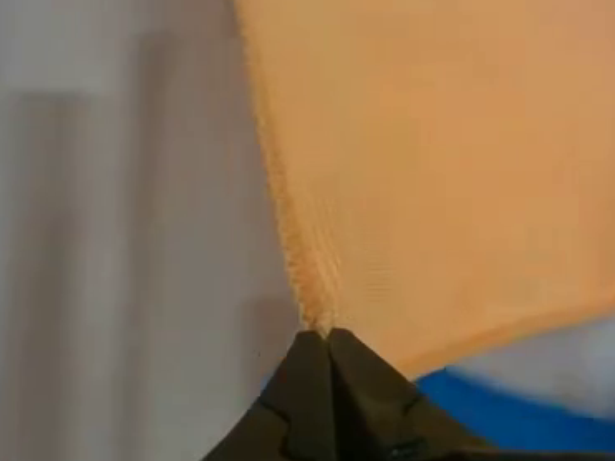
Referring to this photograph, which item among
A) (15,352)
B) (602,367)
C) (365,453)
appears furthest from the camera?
(602,367)

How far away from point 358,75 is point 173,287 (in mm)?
107

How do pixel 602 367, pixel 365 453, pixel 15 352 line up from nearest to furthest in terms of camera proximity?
pixel 365 453 < pixel 15 352 < pixel 602 367

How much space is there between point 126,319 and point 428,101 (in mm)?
141

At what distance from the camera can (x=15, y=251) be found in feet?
0.596

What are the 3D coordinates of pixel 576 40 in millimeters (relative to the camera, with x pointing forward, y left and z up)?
(234, -110, 78)

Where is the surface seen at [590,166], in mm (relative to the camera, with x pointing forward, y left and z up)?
(224, -112, 25)

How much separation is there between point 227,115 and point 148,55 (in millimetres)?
38

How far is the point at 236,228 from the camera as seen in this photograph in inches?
7.85

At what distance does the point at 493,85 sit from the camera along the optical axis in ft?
0.731

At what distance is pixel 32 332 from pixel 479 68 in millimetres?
197

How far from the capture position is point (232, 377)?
0.190 metres

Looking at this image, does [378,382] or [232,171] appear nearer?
[378,382]

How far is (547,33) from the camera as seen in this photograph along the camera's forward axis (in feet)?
0.762

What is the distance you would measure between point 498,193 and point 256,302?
0.102 meters

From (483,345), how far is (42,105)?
0.610ft

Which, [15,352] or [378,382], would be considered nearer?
[378,382]

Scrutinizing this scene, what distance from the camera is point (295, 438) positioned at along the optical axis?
62 millimetres

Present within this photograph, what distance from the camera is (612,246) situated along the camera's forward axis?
220mm

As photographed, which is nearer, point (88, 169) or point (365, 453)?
point (365, 453)

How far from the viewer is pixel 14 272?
18.0cm

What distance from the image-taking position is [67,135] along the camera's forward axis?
19.3 centimetres

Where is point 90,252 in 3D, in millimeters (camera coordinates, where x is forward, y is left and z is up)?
(187, 79, -8)
